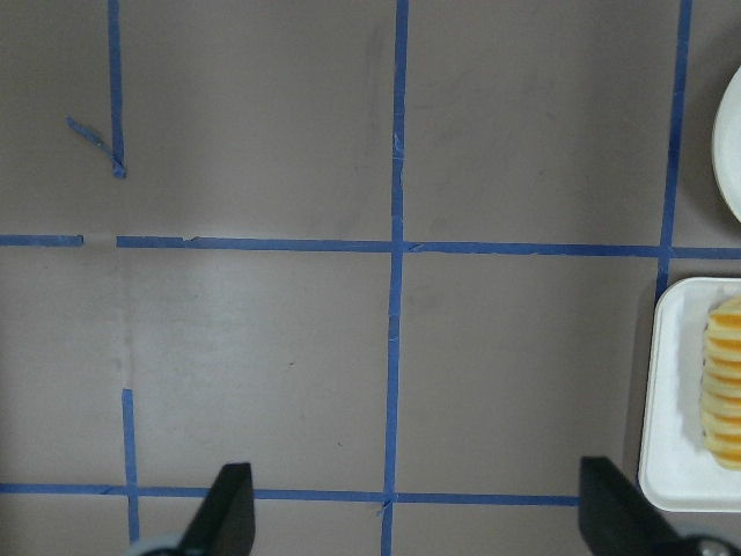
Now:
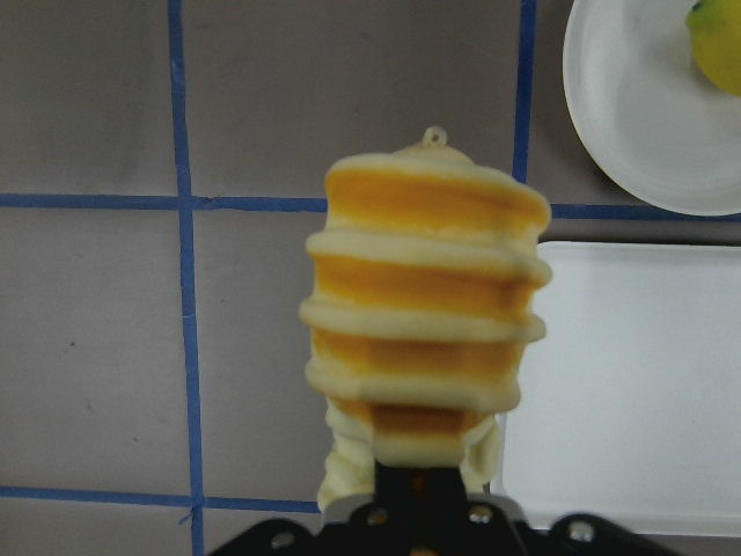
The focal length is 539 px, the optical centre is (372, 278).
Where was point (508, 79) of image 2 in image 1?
[662, 150]
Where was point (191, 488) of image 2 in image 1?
[384, 485]
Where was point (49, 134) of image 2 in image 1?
[287, 191]
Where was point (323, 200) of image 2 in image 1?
[511, 245]
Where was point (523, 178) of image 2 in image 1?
[670, 228]
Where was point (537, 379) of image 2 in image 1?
[680, 388]
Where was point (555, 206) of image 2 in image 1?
[696, 250]
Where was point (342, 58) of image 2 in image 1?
[531, 133]
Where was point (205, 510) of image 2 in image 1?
[396, 504]
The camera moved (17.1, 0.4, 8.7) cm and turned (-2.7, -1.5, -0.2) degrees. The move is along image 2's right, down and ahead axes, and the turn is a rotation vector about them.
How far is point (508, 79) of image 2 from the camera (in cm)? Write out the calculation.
Match in image 1: (662, 150)
Lens distortion: small
Without the rotation = (662, 150) rotated by (2.7, 1.5, 0.2) degrees = (685, 122)
Parallax in x = 685 - 508 = 177 px
Pixels from centre = 685 - 372 = 313 px
Depth = (focal length · move right - pixels from centre · move ahead) / parallax = (539 · 17.1 - 313 · 8.7) / 177 = (9216.9 - 2723.1) / 177 = 6493.8 / 177 = 36.7 cm
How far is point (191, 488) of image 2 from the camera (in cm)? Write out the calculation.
Match in image 1: (384, 485)
Lens distortion: small
Without the rotation = (384, 485) rotated by (2.7, 1.5, 0.2) degrees = (397, 457)
Parallax in x = 397 - 191 = 206 px
Pixels from centre = 397 - 372 = 25 px
Depth = (focal length · move right - pixels from centre · move ahead) / parallax = (539 · 17.1 - 25 · 8.7) / 206 = (9216.9 - 217.5) / 206 = 8999.4 / 206 = 43.7 cm
